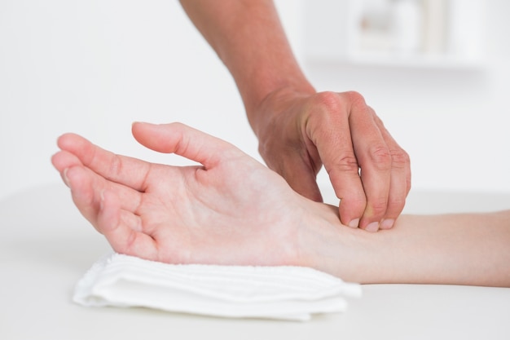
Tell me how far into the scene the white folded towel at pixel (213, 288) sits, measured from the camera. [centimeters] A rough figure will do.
62 cm
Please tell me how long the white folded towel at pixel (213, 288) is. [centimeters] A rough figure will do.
18 cm
